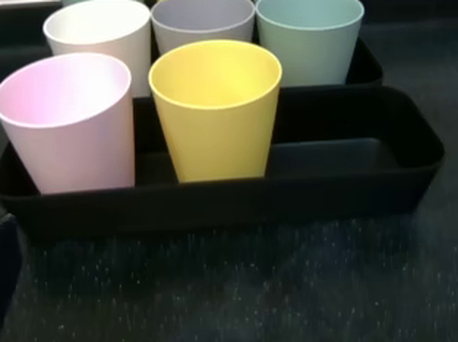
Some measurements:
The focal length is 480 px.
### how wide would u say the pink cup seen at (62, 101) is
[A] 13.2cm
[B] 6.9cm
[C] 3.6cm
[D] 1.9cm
B

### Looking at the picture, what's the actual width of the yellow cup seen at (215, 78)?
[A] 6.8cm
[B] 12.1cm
A

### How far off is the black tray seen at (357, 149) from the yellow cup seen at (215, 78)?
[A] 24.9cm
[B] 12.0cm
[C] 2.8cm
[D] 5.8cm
B

